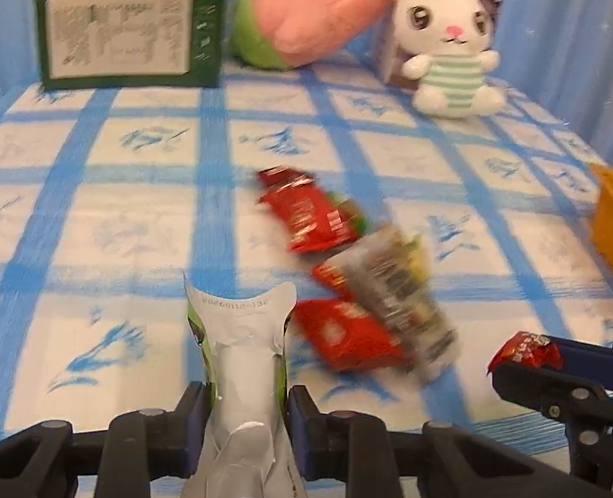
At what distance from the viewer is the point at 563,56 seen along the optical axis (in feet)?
2.378

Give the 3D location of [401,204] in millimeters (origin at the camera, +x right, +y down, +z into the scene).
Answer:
(78, -37, 359)

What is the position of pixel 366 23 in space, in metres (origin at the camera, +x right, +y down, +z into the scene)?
(0.086, -0.297, 0.535)

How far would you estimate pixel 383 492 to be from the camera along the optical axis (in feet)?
0.220

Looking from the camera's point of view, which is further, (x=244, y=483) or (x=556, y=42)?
(x=556, y=42)

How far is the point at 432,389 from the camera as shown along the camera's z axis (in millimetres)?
233

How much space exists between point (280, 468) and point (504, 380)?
0.362ft

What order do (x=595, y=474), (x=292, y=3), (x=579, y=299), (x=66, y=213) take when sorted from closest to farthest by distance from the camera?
(x=595, y=474)
(x=66, y=213)
(x=579, y=299)
(x=292, y=3)

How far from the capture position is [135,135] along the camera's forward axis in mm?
368

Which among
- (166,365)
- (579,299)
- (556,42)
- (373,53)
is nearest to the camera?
(166,365)

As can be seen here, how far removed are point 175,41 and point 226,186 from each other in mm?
213

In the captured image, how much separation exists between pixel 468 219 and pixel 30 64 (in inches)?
38.24

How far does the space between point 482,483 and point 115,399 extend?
0.583 ft

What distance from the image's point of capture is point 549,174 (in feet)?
1.558

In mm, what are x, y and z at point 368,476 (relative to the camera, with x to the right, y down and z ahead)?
(12, 40, 73)

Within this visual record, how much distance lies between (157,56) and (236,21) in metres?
0.134

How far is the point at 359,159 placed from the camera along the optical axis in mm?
399

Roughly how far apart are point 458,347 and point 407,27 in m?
0.387

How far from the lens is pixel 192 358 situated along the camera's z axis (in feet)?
0.719

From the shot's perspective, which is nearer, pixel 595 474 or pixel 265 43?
pixel 595 474

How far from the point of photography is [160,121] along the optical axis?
39.4 centimetres

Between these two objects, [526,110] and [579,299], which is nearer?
[579,299]

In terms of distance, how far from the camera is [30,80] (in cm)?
44.4
